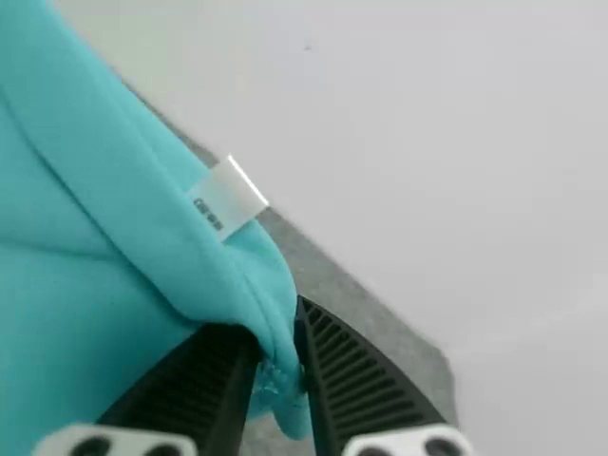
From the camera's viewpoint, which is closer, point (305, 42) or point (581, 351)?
point (305, 42)

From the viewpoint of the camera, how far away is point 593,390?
442mm

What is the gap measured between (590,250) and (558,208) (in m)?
0.074

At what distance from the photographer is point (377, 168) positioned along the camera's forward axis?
0.442 meters

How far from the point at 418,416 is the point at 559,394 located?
472 millimetres

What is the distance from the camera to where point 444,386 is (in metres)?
0.527

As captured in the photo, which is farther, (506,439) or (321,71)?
(506,439)

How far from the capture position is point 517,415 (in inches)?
18.71

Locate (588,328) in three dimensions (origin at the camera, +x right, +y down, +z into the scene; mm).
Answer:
(309, 112, 482)

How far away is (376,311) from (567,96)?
0.282 metres

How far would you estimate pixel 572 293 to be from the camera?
1.693 feet

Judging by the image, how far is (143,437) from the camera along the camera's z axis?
2.76 inches

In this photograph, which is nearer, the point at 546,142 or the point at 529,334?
the point at 546,142

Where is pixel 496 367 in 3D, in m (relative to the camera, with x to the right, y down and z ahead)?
(0.222, 0.169, 0.522)

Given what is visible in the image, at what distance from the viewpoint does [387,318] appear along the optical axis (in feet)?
1.635

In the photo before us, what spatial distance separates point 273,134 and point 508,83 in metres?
0.218

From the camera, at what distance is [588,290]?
498mm
